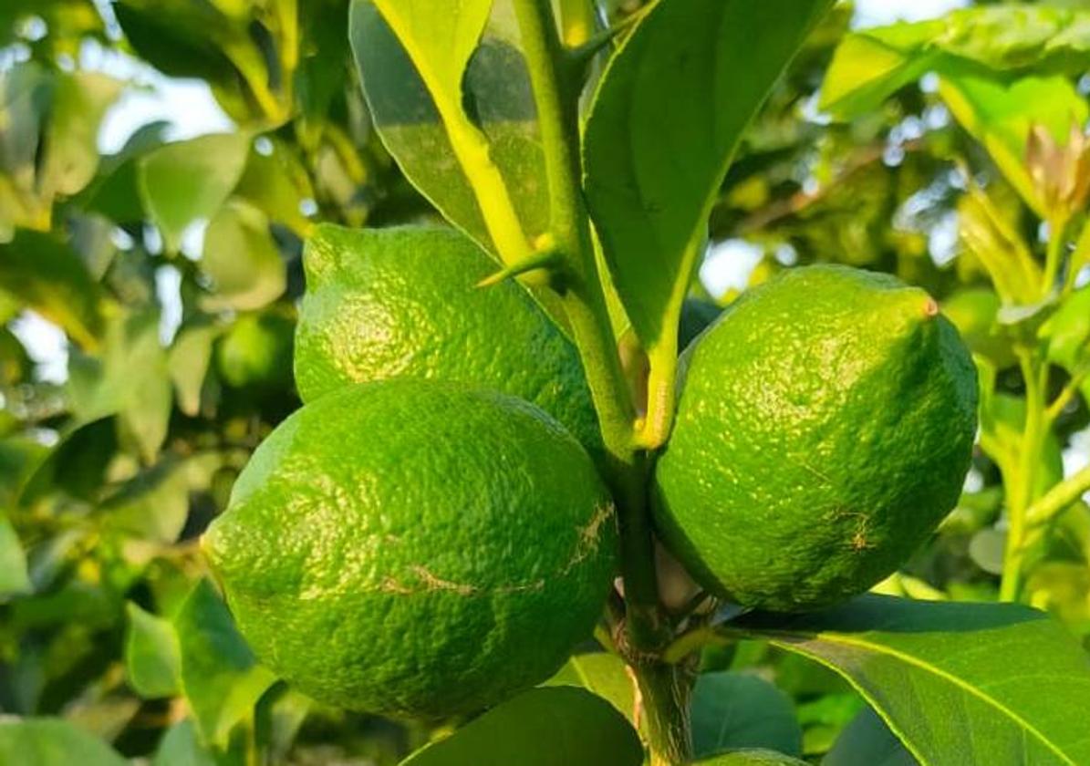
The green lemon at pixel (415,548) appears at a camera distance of 43.7 cm.
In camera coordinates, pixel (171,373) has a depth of 79.6 cm.
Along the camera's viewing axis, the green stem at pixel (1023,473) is 64.6 cm out.
